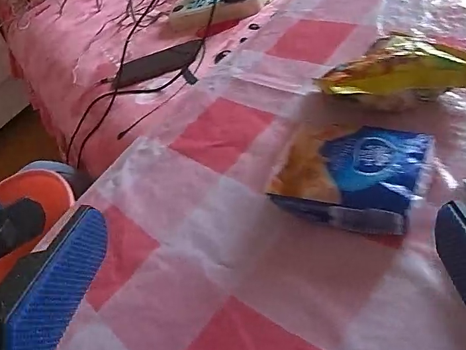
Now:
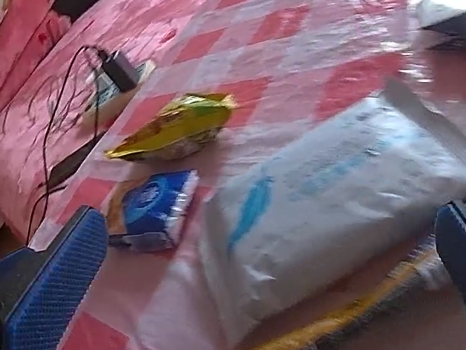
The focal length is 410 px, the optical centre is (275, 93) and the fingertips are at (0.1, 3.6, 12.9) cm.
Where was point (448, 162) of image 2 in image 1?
out of view
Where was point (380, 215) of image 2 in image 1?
out of view
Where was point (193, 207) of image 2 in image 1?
[433, 186]
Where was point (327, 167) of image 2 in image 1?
out of view
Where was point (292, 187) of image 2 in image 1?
out of view
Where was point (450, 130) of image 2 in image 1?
out of view
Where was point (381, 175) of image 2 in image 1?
out of view
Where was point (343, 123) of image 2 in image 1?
out of view
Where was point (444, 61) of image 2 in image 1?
out of view
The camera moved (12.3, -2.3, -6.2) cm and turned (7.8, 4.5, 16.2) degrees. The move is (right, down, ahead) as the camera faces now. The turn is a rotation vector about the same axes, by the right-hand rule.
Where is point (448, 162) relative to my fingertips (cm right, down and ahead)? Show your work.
Match in image 1: out of view, so can't triangulate
Estimated depth ≈ 16.8 cm
Right of the camera ≈ 7.7 cm
Down from the camera ≈ 3.0 cm
Offset = (right, down, depth) - fingertips = (7.7, 3.0, 16.8) - (0.1, 3.6, 12.9) = (7.6, -0.6, 3.9) cm
Between the fingers? no
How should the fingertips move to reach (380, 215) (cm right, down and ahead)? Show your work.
Match in image 1: out of view, so can't triangulate
Estimated depth ≈ 15.7 cm
Right of the camera ≈ 4.3 cm
Down from the camera ≈ 4.9 cm
Offset = (right, down, depth) - fingertips = (4.3, 4.9, 15.7) - (0.1, 3.6, 12.9) = (4.2, 1.3, 2.8) cm
Between the fingers? no
